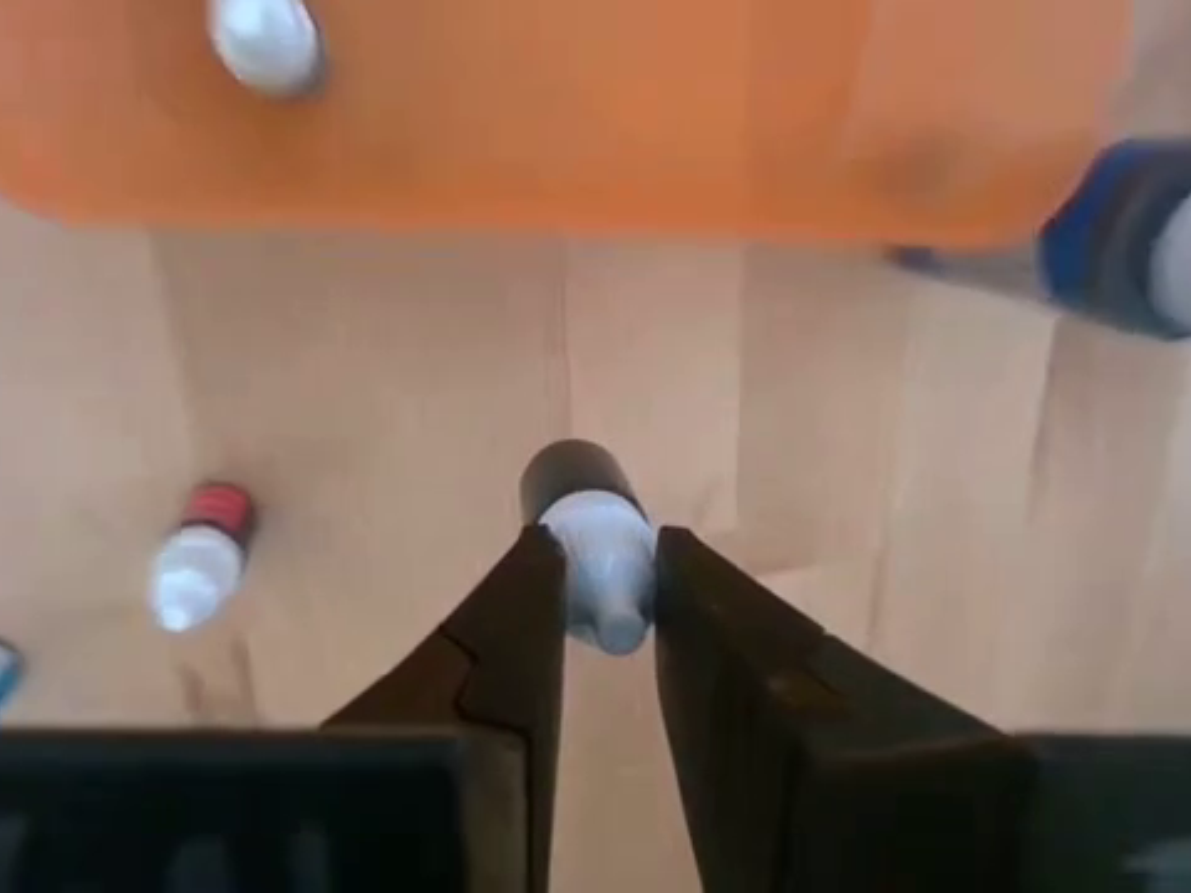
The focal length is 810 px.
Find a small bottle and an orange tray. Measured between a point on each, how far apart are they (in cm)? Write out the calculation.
Small bottle: pixel (199, 566), depth ≈ 17.3 cm
Orange tray: pixel (812, 120), depth ≈ 19.4 cm
Offset in the image plane ≈ 17.5 cm
Depth offset = 19.4 − 17.3 = 2.1 cm
Total distance = √(offset in the image plane² + depth offset²) = √(17.5² + 2.1²) = 17.6 cm
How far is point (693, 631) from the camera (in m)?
0.084
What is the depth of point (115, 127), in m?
0.171
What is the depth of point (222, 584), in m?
0.175
